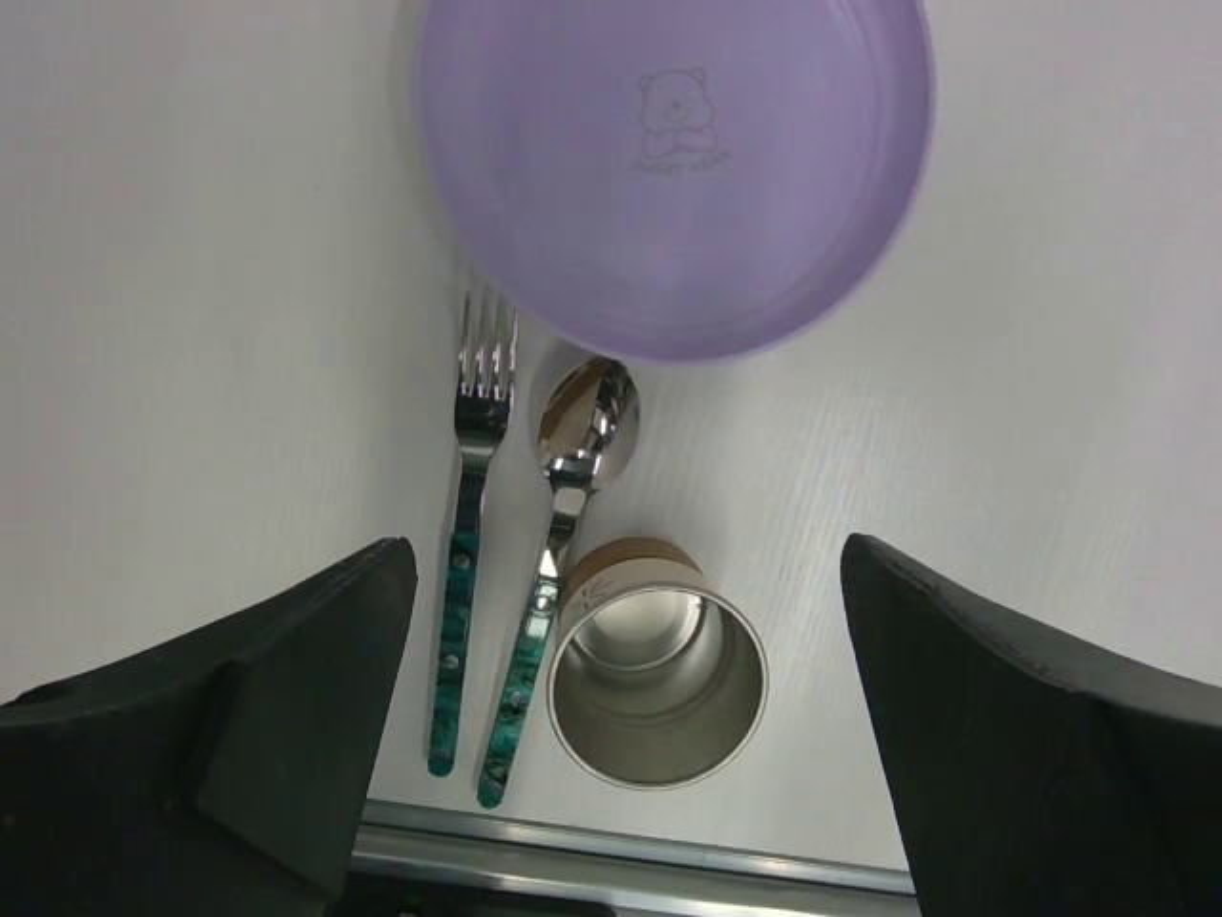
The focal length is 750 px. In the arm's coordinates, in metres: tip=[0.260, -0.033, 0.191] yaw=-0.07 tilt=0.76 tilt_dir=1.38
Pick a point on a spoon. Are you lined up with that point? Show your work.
Spoon: pixel (592, 415)
Spot straight below the gripper: (583, 458)
Offset right in the picture ~ 0.004 m
Offset up in the picture ~ 0.018 m
Picture right, in the arm's axes = (cos(yaw), sin(yaw)) = (cos(-0.07), sin(-0.07)) = (0.998, -0.070)
Picture up, in the arm's axes = (-sin(yaw), cos(yaw)) = (0.070, 0.998)
Move = offset right * picture right + offset up * picture up = 0.004 * (0.998, -0.070) + 0.018 * (0.070, 0.998) = (0.005, 0.018) m
Goal = tip + move = (0.260, -0.033) + (0.005, 0.018) = (0.265, -0.015) m
Distance to move = sqrt(0.005**2 + 0.018**2) = 0.019 m
Lined up (within 0.02 m)? 0.019 < 0.02, so yes
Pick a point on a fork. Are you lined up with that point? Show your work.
Fork: pixel (489, 319)
Spot straight below the gripper: (583, 458)
Offset right in the picture ~ -0.038 m
Offset up in the picture ~ 0.057 m
Picture right, in the arm's axes = (cos(yaw), sin(yaw)) = (cos(-0.07), sin(-0.07)) = (0.998, -0.070)
Picture up, in the arm's axes = (-sin(yaw), cos(yaw)) = (0.070, 0.998)
Move = offset right * picture right + offset up * picture up = -0.038 * (0.998, -0.070) + 0.057 * (0.070, 0.998) = (-0.034, 0.060) m
Goal = tip + move = (0.260, -0.033) + (-0.034, 0.060) = (0.226, 0.027) m
Distance to move = sqrt((-0.034)**2 + 0.060**2) = 0.069 m
Lined up (within 0.02 m)? 0.069 >= 0.02, so no
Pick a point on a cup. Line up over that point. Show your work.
Cup: pixel (659, 667)
Spot straight below the gripper: (583, 458)
Offset right in the picture ~ 0.034 m
Offset up in the picture ~ -0.095 m
Picture right, in the arm's axes = (cos(yaw), sin(yaw)) = (cos(-0.07), sin(-0.07)) = (0.998, -0.070)
Picture up, in the arm's axes = (-sin(yaw), cos(yaw)) = (0.070, 0.998)
Move = offset right * picture right + offset up * picture up = 0.034 * (0.998, -0.070) + (-0.095) * (0.070, 0.998) = (0.027, -0.097) m
Goal = tip + move = (0.260, -0.033) + (0.027, -0.097) = (0.287, -0.130) m
Distance to move = sqrt(0.027**2 + (-0.097)**2) = 0.101 m
Lined up to begin with (within 0.02 m)? 0.101 >= 0.02, so no
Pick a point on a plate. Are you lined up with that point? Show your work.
Plate: pixel (676, 176)
Spot straight below the gripper: (583, 458)
Offset right in the picture ~ 0.040 m
Offset up in the picture ~ 0.116 m
Picture right, in the arm's axes = (cos(yaw), sin(yaw)) = (cos(-0.07), sin(-0.07)) = (0.998, -0.070)
Picture up, in the arm's axes = (-sin(yaw), cos(yaw)) = (0.070, 0.998)
Move = offset right * picture right + offset up * picture up = 0.040 * (0.998, -0.070) + 0.116 * (0.070, 0.998) = (0.048, 0.113) m
Goal = tip + move = (0.260, -0.033) + (0.048, 0.113) = (0.308, 0.080) m
Distance to move = sqrt(0.048**2 + 0.113**2) = 0.123 m
Lined up (within 0.02 m)? 0.123 >= 0.02, so no
